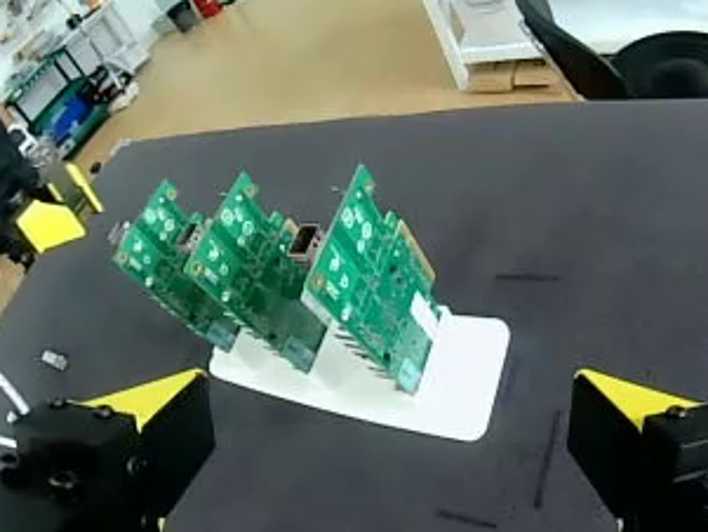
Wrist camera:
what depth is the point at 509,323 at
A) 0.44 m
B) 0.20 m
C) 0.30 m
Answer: C
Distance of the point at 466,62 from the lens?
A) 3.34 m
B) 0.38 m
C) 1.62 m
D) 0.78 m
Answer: C
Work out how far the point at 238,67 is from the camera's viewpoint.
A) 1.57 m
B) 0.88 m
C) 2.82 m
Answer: C
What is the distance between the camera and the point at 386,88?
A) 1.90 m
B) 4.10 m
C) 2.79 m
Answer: A
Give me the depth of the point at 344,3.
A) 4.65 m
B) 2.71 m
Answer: B
